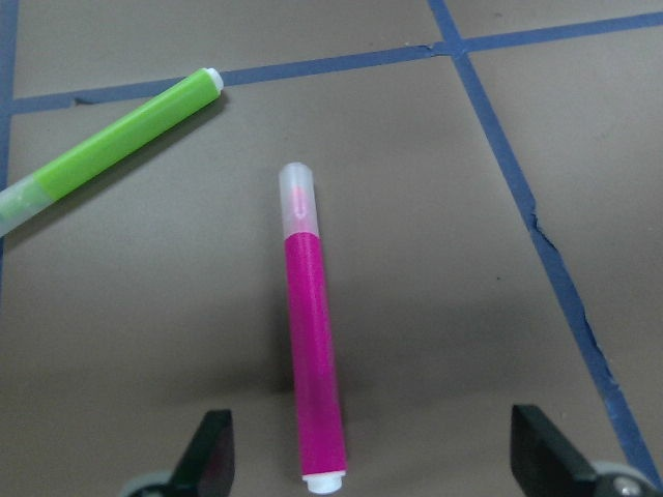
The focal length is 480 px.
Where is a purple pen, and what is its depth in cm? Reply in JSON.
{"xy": [316, 390], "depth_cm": 17.6}
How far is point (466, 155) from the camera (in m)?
0.236
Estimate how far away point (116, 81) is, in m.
0.248
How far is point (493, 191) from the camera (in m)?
0.229
